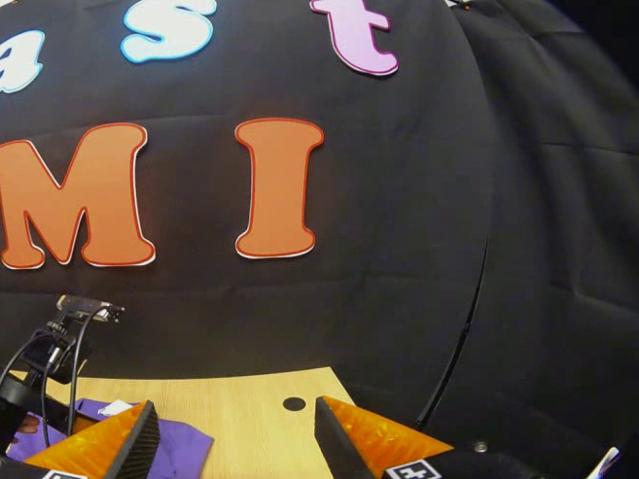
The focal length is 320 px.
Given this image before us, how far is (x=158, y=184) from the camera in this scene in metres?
0.474

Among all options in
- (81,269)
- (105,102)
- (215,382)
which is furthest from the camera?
(215,382)

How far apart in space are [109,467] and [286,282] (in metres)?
0.579

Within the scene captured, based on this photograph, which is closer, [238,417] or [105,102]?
[105,102]

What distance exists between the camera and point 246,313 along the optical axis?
0.636 meters

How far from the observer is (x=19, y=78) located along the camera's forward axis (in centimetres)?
32.7

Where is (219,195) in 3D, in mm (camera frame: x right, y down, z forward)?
(-171, -90, 522)

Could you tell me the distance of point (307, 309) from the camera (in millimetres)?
683

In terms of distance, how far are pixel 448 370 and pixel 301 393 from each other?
0.474 m

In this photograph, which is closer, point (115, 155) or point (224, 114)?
point (115, 155)

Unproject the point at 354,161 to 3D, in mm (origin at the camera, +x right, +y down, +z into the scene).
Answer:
(76, -172, 599)

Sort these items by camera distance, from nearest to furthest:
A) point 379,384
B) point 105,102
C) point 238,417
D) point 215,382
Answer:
point 105,102 < point 238,417 < point 215,382 < point 379,384

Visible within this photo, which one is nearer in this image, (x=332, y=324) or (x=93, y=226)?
(x=93, y=226)

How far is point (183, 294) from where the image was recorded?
22.28 inches

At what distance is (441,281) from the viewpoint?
740 mm

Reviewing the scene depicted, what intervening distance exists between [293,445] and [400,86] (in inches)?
33.84

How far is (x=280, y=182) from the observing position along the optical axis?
553 mm

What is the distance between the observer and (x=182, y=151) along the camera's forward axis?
477mm

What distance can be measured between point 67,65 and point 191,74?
0.261 metres

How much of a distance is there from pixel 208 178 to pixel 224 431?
1.851 feet

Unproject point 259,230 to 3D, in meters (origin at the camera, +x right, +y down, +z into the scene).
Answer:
(-0.110, -0.019, 0.569)

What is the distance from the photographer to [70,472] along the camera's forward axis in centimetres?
4.6

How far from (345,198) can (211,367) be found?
1.817 ft
